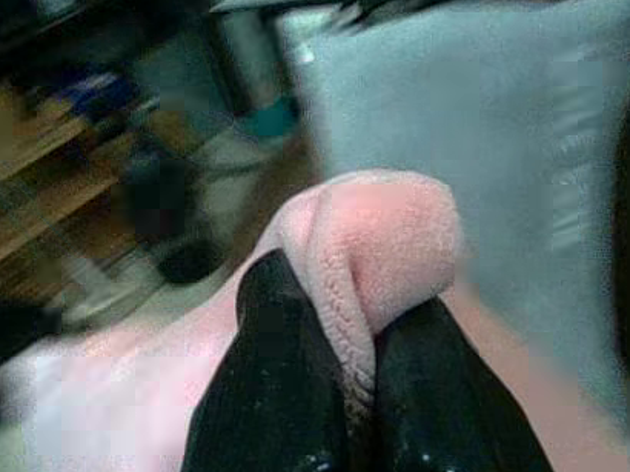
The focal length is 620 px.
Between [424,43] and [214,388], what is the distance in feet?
1.488

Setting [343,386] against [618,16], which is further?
[618,16]

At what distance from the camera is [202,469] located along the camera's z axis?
0.198ft

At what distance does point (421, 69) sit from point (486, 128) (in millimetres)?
66

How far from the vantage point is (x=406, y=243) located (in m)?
0.074

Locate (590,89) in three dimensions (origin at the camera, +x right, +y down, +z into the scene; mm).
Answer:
(201, -107, 460)

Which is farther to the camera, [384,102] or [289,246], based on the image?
[384,102]

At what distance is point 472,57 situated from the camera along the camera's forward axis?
46.7 centimetres

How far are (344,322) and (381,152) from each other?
44.1 cm

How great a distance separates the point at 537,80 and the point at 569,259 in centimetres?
14.1

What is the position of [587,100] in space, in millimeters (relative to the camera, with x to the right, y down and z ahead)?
(200, -99, 462)

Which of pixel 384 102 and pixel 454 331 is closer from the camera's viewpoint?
pixel 454 331

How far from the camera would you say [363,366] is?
71mm

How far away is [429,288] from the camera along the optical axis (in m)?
0.074

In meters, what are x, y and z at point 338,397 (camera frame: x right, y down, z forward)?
(0.002, 0.017, 0.065)

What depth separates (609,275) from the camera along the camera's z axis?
57.9 cm

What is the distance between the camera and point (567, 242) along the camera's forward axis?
1.607 ft

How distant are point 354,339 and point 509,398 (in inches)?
0.69

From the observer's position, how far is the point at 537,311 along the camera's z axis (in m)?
0.499

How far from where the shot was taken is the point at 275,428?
0.061 metres

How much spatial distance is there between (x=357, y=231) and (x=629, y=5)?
0.465 meters
